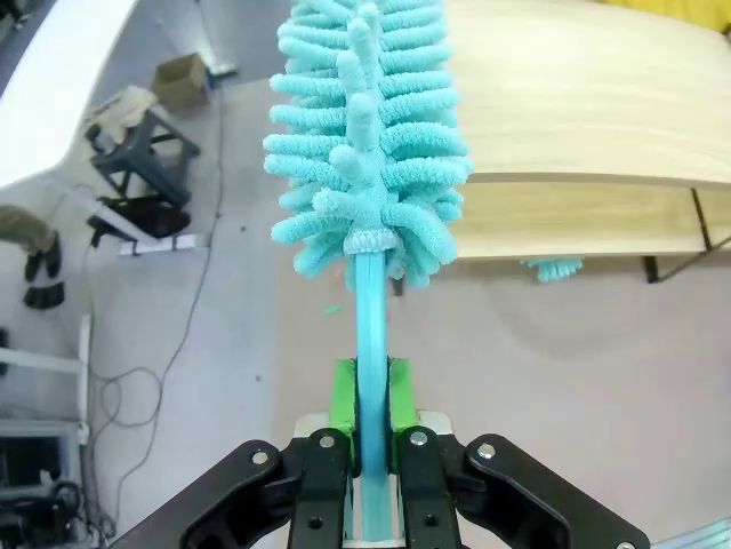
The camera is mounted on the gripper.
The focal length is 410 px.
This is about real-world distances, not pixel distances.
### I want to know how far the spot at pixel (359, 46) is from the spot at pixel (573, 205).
1.3 ft

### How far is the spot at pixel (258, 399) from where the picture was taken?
4.6 ft

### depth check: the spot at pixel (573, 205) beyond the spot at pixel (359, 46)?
yes

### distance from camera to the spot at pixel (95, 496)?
4.6 ft

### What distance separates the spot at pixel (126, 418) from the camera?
4.8 ft

